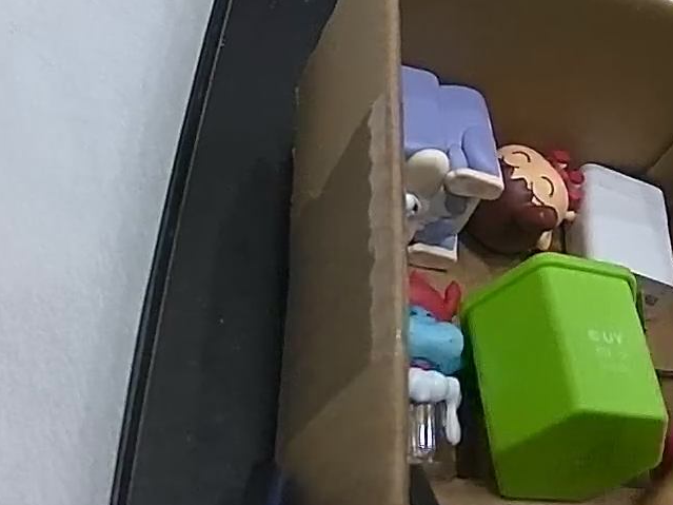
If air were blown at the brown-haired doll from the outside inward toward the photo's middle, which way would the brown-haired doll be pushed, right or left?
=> Left
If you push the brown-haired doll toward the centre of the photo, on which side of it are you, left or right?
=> Right
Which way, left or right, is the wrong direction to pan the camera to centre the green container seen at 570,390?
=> Left
